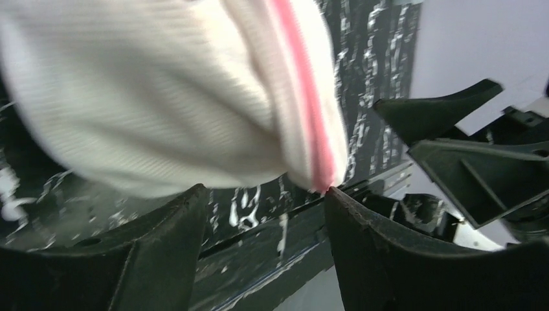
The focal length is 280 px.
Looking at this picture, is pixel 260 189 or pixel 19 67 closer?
pixel 19 67

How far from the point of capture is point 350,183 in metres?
0.476

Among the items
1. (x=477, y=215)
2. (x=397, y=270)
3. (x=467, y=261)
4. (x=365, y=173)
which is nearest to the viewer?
(x=467, y=261)

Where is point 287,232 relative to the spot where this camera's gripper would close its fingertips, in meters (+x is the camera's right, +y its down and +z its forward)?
(0.026, 0.078, 0.211)

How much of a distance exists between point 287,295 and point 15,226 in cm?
31.7

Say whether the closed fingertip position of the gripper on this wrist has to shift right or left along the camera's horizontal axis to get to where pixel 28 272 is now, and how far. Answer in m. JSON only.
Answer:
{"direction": "left", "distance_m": 0.035}

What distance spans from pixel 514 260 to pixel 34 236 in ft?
0.698

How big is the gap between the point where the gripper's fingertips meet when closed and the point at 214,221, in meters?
0.129

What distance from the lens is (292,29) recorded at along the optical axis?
111 mm

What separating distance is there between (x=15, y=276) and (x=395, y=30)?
1.956 feet

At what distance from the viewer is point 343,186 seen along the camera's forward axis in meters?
0.459

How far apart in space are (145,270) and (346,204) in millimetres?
76

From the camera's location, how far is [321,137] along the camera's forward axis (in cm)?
12.8

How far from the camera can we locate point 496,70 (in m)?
0.570

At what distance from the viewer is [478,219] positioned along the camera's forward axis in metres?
0.207

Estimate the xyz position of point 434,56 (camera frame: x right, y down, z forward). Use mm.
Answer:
(384, -236, 645)

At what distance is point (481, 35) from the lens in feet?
1.901

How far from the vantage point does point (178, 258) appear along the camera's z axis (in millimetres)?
104

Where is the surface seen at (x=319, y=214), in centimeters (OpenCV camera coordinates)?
(7.4, 8.3, 41.3)

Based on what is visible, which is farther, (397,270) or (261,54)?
(261,54)

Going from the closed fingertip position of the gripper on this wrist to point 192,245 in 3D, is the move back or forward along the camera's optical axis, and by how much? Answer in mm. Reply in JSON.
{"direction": "back", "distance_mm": 27}

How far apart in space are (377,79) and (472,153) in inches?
12.78

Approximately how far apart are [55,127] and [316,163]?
12.5cm

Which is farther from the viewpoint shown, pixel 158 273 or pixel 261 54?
pixel 261 54

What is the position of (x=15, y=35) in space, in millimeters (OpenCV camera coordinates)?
(-104, -50, 113)

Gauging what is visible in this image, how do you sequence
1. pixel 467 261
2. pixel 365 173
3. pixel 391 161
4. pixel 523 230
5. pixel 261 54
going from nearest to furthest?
1. pixel 467 261
2. pixel 261 54
3. pixel 523 230
4. pixel 365 173
5. pixel 391 161

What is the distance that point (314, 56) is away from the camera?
0.393 ft
